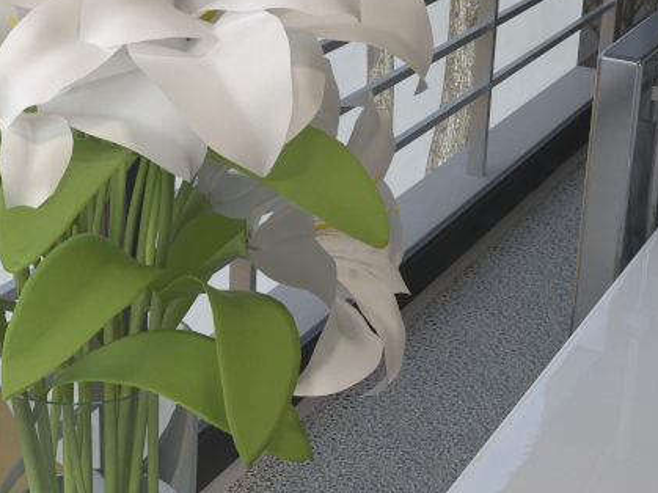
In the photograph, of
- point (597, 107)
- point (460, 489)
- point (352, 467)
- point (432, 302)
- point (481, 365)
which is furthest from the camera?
point (432, 302)

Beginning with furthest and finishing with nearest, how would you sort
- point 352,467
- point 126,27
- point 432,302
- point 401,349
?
1. point 432,302
2. point 352,467
3. point 401,349
4. point 126,27

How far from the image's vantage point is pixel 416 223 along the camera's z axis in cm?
463

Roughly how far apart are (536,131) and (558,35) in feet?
1.33

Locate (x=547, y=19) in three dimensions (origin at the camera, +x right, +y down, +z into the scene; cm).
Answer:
(64, -67, 404)

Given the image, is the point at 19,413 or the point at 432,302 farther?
the point at 432,302

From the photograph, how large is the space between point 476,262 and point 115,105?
216cm

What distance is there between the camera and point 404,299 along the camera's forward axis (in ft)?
8.70

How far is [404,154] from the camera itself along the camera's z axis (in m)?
3.29

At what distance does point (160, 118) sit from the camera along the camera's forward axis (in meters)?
0.73

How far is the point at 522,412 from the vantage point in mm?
1339

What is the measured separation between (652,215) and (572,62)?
264cm

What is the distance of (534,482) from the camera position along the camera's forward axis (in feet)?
4.04

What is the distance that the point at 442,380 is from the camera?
241cm

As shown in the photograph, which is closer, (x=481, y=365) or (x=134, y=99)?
(x=134, y=99)

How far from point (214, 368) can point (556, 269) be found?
2090 millimetres

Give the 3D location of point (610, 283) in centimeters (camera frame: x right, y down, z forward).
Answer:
(37, 5, 184)

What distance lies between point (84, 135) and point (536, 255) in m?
2.05

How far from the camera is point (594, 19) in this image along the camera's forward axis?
5946 mm

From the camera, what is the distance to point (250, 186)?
36.4 inches

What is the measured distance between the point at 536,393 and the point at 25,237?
796mm

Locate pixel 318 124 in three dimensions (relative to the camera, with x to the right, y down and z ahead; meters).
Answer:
(-0.01, -0.08, 0.86)

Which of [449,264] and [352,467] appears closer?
[352,467]
